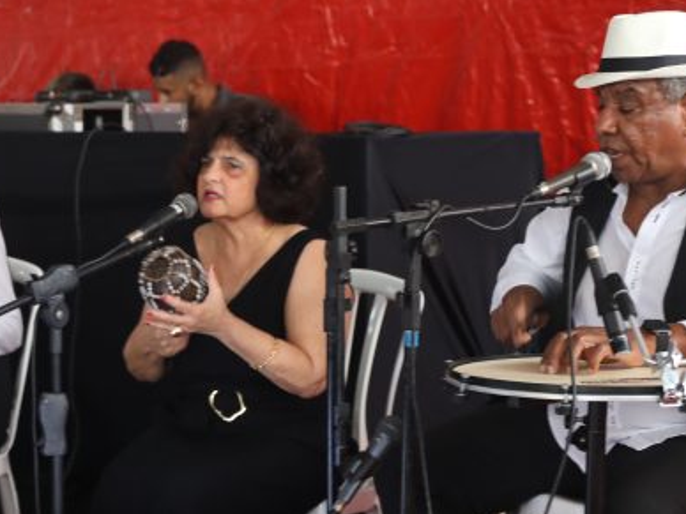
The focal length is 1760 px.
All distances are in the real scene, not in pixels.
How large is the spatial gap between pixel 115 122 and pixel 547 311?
2.34 m

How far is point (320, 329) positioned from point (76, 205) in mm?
1230

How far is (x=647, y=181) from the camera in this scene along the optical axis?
3.49m

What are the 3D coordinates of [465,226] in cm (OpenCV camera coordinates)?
(34, -8, 489)

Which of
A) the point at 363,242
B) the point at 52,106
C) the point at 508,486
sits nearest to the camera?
the point at 508,486

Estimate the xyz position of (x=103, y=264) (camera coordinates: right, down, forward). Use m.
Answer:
(-0.45, 0.01, 3.27)

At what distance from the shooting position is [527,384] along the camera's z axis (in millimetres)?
2798

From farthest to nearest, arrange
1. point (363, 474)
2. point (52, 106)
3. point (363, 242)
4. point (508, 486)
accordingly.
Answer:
1. point (52, 106)
2. point (363, 242)
3. point (508, 486)
4. point (363, 474)

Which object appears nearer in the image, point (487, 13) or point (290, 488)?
point (290, 488)

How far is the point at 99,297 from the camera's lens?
4.72m

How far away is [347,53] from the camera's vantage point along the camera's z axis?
611 cm

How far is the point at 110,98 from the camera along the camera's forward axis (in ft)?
18.5

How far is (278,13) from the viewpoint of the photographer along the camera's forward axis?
247 inches

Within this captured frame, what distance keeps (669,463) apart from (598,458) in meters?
0.39

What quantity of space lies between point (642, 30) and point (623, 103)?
0.14 m

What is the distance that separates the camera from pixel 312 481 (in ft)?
12.3

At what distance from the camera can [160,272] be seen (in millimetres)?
3585

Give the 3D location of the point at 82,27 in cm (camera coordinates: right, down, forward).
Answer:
(-101, -89, 683)

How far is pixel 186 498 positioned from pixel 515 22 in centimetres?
256

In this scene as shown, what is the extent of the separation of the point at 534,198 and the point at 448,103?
2.94 meters

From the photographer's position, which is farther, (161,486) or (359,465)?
(161,486)

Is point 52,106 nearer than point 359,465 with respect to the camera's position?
No

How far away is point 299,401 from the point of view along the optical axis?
3884 millimetres
